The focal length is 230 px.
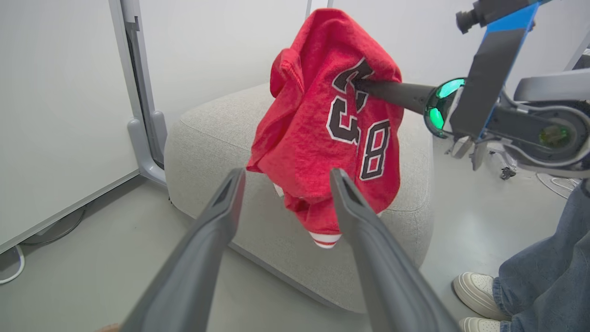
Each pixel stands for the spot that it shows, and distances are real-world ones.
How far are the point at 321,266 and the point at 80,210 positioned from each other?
708 mm

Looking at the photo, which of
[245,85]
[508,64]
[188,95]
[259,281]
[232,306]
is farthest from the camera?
[245,85]

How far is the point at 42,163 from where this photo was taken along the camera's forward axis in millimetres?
466

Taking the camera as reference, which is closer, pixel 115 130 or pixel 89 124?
pixel 89 124

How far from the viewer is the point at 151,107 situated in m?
0.673

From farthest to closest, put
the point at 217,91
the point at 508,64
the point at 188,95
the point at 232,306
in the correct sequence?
the point at 217,91, the point at 188,95, the point at 232,306, the point at 508,64

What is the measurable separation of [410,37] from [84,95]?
4.513ft

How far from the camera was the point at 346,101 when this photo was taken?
0.633 ft

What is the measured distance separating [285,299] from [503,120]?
53.5cm

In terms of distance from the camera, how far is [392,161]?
0.211m

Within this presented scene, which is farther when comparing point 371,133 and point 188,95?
point 188,95

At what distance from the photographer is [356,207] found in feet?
0.249

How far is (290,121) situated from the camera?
7.59 inches

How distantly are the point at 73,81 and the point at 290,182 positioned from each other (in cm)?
59.0

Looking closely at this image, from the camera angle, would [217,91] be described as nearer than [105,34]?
No

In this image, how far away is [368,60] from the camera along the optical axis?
0.572 feet

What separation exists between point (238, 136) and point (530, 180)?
1.538 m

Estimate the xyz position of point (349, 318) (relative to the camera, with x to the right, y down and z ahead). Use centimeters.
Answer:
(12.4, 35.6, 49.2)

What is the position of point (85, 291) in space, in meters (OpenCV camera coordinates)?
(-0.454, 0.290, 0.463)

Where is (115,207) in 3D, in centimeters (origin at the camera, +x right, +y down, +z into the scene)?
(-53.8, 14.8, 66.4)

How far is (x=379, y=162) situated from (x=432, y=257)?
0.632 metres

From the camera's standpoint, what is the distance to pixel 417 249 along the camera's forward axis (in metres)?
0.331

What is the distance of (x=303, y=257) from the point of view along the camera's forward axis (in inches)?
15.48
